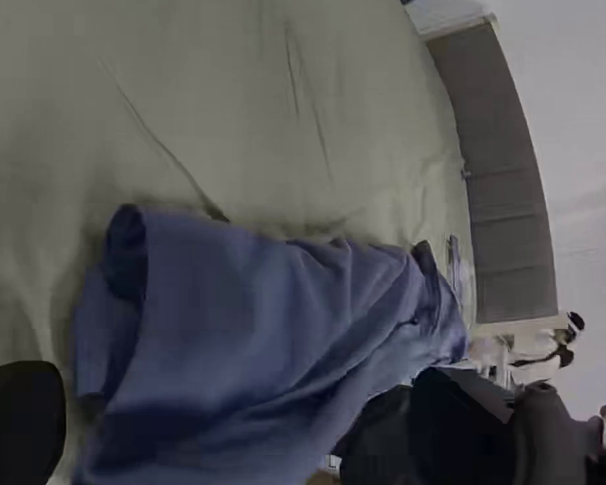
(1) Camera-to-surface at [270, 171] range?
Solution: 22.5 centimeters
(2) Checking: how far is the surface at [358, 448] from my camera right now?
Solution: 50.1 centimeters
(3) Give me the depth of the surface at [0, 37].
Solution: 8.4 centimeters
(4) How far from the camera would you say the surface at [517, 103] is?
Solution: 114.6 centimeters
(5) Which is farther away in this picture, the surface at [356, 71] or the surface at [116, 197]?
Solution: The surface at [356, 71]
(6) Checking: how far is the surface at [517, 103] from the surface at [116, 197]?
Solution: 140.7 centimeters
